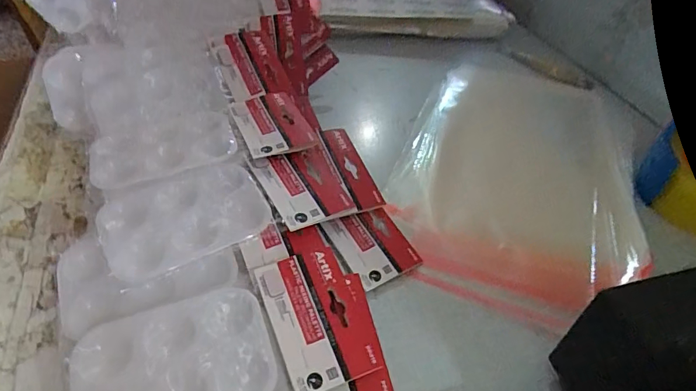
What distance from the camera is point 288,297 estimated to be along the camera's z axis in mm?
332

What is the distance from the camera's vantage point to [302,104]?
508 mm

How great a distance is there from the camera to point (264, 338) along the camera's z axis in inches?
12.21

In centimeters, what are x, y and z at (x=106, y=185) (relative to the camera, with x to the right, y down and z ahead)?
(-20.4, -0.8, 37.8)

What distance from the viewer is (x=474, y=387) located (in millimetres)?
320

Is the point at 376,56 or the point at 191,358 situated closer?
the point at 191,358

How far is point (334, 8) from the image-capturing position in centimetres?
65.3

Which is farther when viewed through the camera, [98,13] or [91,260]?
[98,13]

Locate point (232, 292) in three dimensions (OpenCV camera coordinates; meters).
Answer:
(-0.085, 0.071, 0.328)

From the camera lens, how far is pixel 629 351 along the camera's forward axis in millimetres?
262

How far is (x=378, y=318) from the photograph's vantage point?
35.9 centimetres

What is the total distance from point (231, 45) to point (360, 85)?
171 millimetres

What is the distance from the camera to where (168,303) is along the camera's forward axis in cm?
31.8

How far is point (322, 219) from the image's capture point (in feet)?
1.22

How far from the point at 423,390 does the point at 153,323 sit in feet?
0.64

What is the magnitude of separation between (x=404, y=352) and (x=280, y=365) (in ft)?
0.31

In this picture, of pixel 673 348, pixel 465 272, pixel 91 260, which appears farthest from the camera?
pixel 465 272

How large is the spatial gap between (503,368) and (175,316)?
23.9 cm

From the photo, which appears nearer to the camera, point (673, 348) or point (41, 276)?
point (673, 348)

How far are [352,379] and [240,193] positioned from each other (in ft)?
0.56

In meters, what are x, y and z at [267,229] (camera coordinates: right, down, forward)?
(-0.065, 0.027, 0.357)

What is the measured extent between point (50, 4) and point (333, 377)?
0.62 metres

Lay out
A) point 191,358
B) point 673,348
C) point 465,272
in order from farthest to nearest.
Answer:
point 465,272 > point 191,358 > point 673,348
